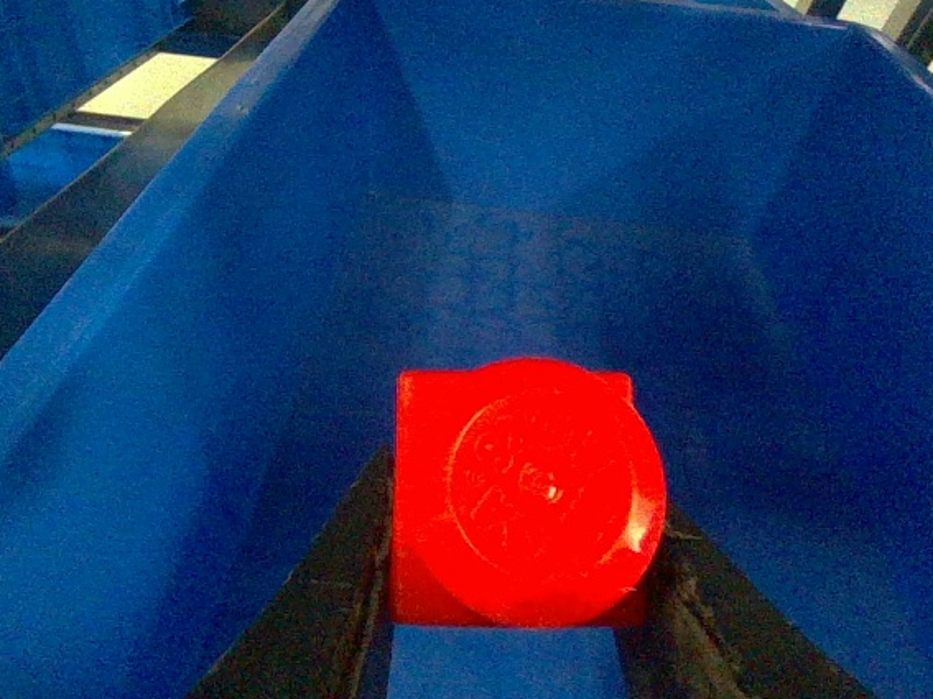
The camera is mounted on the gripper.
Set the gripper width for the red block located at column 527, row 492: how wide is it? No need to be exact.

The real width of the red block located at column 527, row 492 is roughly 3 cm.

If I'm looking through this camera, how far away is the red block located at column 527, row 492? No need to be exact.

Relative to the camera, the red block located at column 527, row 492 sits at a depth of 7 cm.

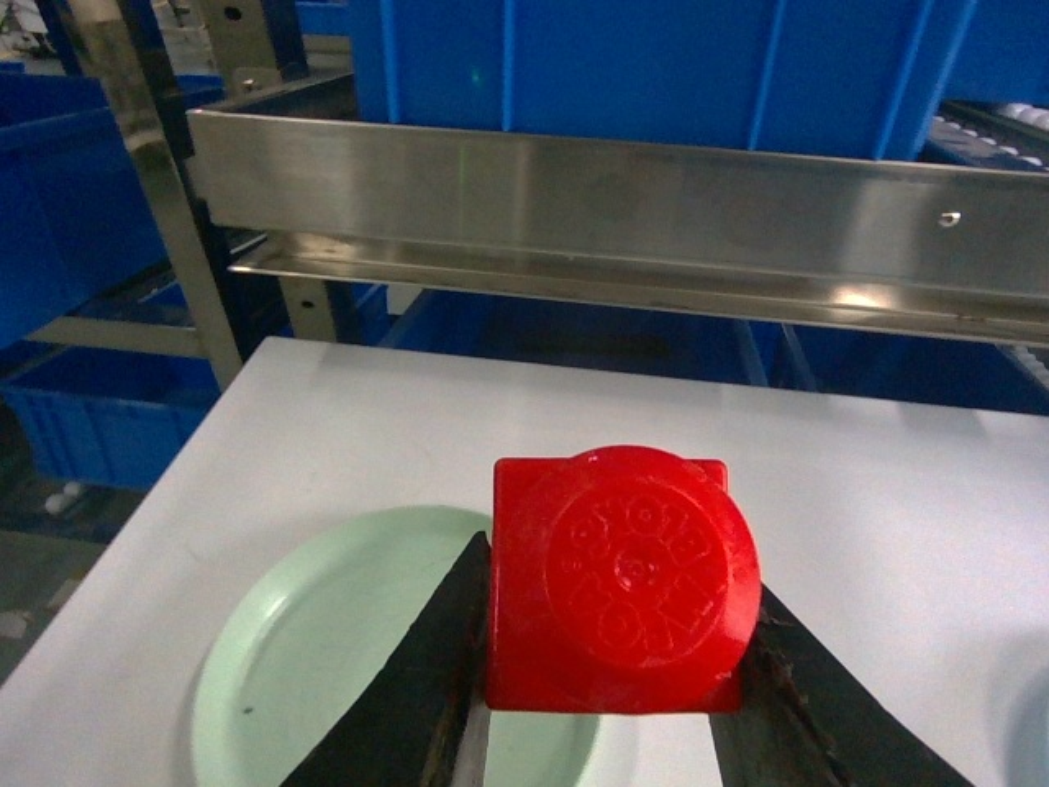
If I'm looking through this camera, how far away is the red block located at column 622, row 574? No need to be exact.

Relative to the camera, the red block located at column 622, row 574 sits at a depth of 7 cm.

